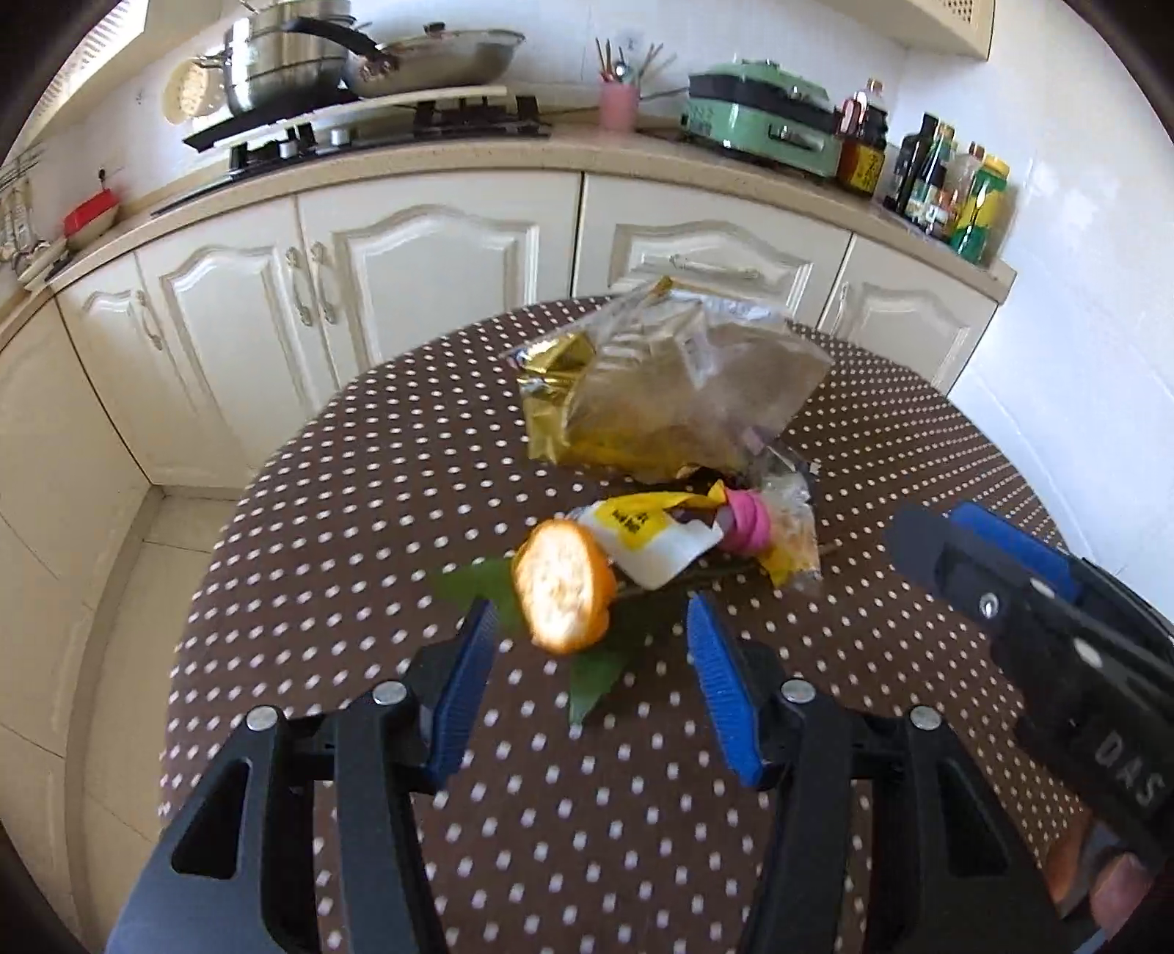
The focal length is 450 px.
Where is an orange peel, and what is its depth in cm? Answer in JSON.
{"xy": [560, 596], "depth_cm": 13.5}
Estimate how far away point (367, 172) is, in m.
0.429
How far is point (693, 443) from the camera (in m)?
0.165
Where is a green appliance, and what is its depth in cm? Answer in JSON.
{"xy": [763, 118], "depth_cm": 48.4}
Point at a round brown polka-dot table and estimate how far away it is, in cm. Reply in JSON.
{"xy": [352, 557], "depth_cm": 16.0}
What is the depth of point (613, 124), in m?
0.697
